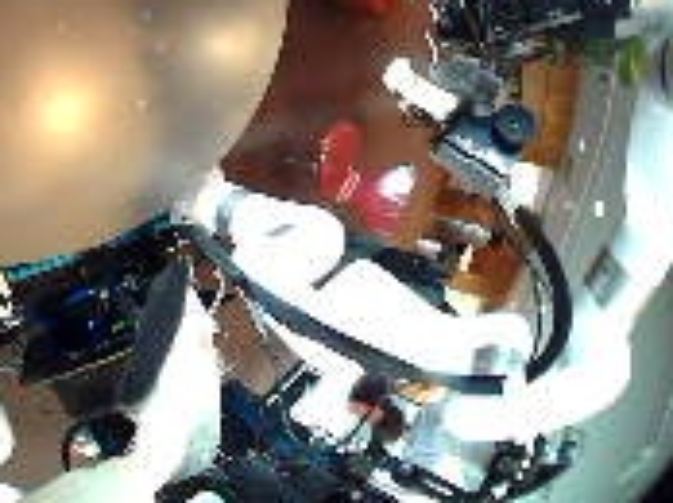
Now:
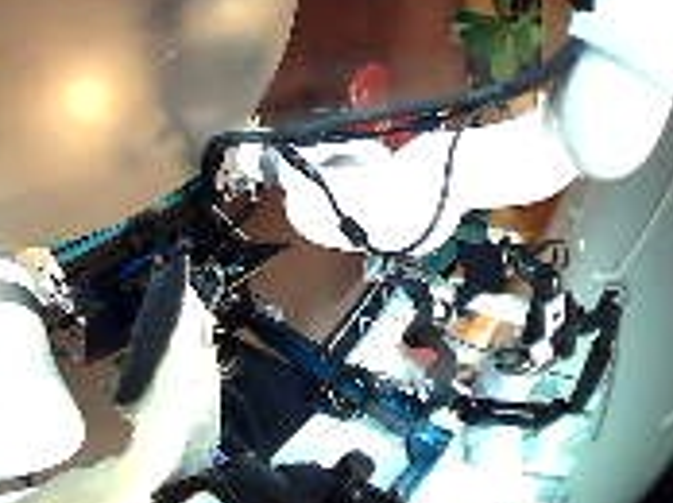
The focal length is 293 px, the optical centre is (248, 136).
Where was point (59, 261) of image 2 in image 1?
[8, 279]
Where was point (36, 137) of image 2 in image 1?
[7, 156]
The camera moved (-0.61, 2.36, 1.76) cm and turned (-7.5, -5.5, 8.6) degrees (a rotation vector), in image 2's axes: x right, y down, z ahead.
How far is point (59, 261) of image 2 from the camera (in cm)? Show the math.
In image 1: (8, 279)
Lens distortion: too large to triangulate
Depth by eye ≈ 38.7 cm
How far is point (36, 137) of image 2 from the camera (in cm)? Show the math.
In image 1: (7, 156)
Lens distortion: too large to triangulate
Depth by eye ≈ 29.7 cm
